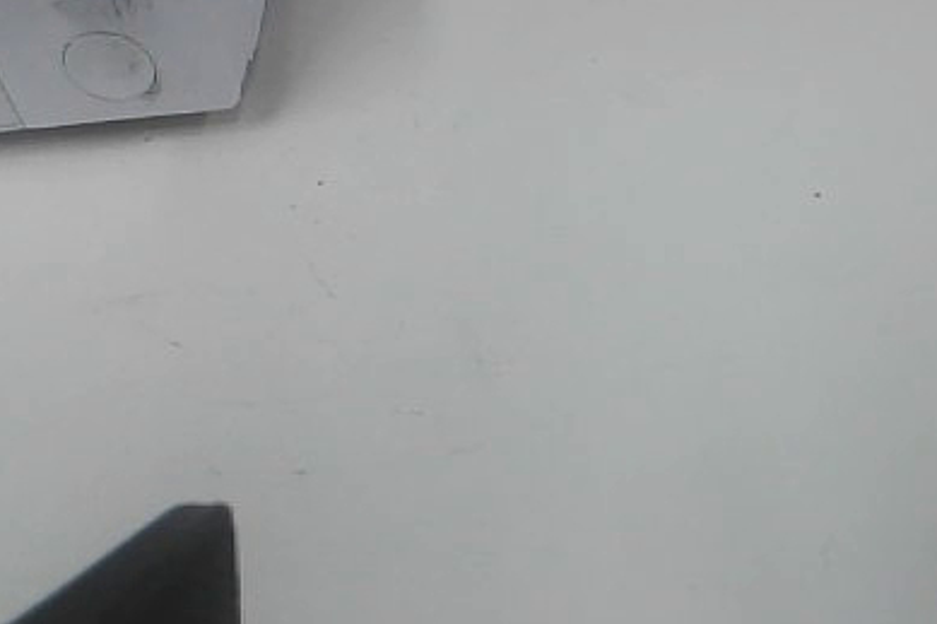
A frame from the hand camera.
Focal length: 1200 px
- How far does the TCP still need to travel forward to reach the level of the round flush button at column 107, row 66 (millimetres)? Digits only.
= 396
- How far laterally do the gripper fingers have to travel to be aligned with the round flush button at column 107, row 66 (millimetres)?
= 196 to the left
